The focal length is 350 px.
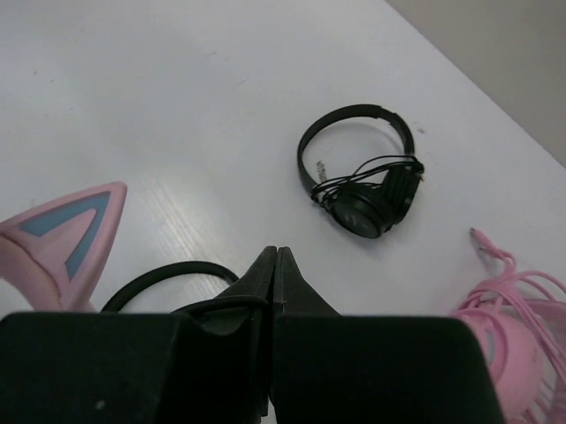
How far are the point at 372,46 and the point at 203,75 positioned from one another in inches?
10.54

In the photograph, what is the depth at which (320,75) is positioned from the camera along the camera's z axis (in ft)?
1.666

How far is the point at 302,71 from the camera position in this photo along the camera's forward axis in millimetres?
506

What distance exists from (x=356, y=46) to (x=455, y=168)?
242 millimetres

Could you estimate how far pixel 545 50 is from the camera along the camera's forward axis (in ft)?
1.444

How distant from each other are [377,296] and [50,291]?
0.337 meters

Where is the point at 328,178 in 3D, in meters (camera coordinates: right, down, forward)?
(0.048, -0.039, 0.444)

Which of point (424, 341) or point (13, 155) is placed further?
point (13, 155)

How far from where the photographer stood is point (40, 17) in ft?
1.579

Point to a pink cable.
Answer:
(522, 299)

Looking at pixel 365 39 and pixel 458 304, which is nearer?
pixel 458 304

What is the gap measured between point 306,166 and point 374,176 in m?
0.087

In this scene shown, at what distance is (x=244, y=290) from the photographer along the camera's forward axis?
9.5 cm

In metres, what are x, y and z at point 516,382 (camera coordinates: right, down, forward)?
(0.182, 0.139, 0.276)

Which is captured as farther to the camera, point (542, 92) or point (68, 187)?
point (542, 92)

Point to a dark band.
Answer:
[169, 269]

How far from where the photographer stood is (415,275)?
410mm

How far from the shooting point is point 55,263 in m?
0.125

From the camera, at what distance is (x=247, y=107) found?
469mm
